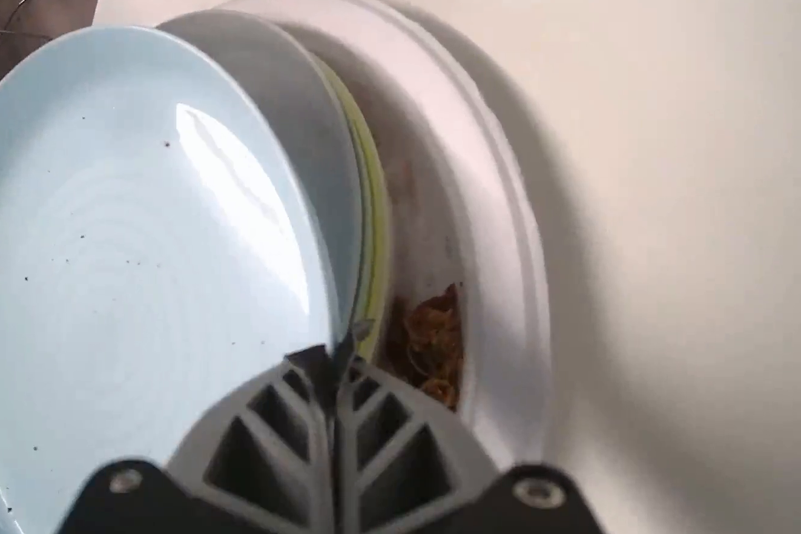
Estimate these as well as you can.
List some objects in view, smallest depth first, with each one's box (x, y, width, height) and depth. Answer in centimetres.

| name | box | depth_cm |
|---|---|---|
| brown food scrap | [384, 284, 80, 126] | 15.9 |
| white plate | [159, 10, 204, 334] | 16.7 |

